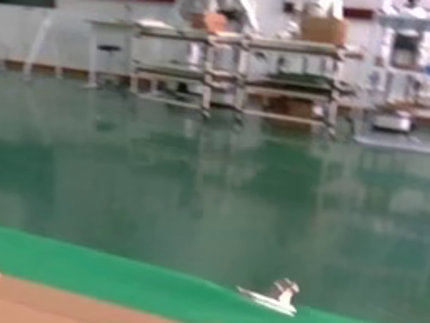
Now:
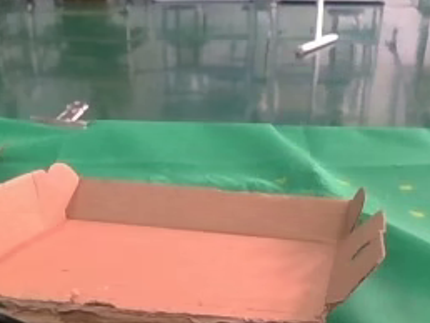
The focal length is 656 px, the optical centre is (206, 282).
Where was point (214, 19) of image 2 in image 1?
[412, 168]
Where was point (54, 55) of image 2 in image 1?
[249, 174]
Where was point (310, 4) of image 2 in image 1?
out of view
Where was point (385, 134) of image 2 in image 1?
out of view
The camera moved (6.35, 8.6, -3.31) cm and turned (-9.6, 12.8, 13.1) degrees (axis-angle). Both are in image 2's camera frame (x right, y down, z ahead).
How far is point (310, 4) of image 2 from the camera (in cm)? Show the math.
Same point in image 1: out of view, so can't triangulate
Depth by eye ≈ 431.3 cm
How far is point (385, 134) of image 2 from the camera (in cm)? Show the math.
Same point in image 1: out of view, so can't triangulate
Depth by eye ≈ 68.8 cm
